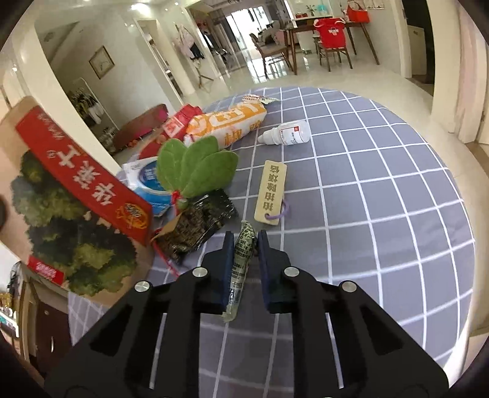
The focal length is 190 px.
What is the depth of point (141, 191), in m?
0.221
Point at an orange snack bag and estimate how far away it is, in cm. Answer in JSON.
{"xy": [229, 122], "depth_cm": 20.6}
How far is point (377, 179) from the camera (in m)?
0.132
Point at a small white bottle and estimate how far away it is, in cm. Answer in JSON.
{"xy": [287, 134], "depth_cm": 18.4}
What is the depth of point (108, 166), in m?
1.423
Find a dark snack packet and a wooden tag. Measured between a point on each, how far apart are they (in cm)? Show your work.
Dark snack packet: at (196, 226), depth ~ 15.3 cm
Wooden tag: at (270, 193), depth ~ 15.0 cm
Gap in the image plane ~ 6.8 cm
Depth gap = 15.3 - 15.0 = 0.3 cm
Total distance = sqrt(gap in the image plane**2 + depth gap**2) = sqrt(6.8**2 + 0.3**2) = 6.8 cm
